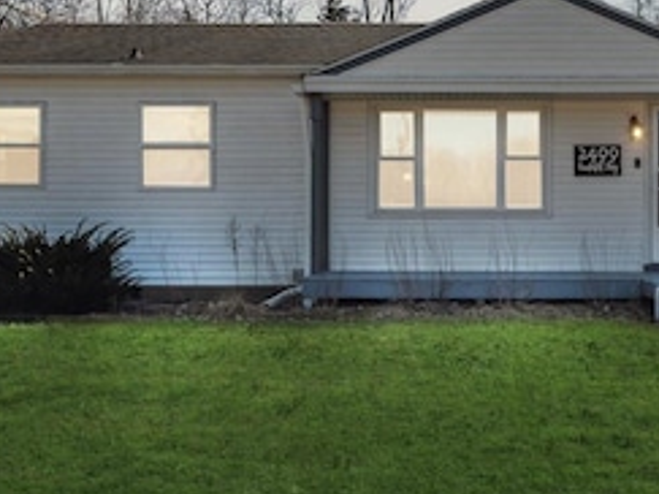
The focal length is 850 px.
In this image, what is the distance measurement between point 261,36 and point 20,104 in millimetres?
3895

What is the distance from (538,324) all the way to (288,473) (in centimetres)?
488

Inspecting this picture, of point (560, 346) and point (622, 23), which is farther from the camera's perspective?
point (622, 23)

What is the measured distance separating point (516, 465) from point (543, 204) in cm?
719

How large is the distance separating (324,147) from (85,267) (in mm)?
3556

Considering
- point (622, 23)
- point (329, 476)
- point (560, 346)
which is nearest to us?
point (329, 476)

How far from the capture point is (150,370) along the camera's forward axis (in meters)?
7.71

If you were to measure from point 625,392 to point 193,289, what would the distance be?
767 cm

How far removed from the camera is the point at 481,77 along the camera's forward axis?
1132cm

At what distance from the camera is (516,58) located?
11.3 meters

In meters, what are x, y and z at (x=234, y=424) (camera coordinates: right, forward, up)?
(-0.64, 6.22, -1.26)

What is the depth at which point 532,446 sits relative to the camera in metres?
5.55

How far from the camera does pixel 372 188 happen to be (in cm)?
1226

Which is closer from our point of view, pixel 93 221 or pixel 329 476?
pixel 329 476

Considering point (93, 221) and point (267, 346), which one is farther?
point (93, 221)

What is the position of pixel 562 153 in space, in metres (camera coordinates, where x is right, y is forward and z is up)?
(3.38, 11.80, 1.35)

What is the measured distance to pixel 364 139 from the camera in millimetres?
12261

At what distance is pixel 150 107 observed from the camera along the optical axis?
1297cm

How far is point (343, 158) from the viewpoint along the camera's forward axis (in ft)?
40.3

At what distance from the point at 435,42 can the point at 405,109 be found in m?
1.11

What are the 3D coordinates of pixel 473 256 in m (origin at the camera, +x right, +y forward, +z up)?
(2.09, 11.96, -0.13)

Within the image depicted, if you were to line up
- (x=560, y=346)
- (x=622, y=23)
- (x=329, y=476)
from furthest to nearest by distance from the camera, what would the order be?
1. (x=622, y=23)
2. (x=560, y=346)
3. (x=329, y=476)

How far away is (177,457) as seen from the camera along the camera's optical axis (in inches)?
221
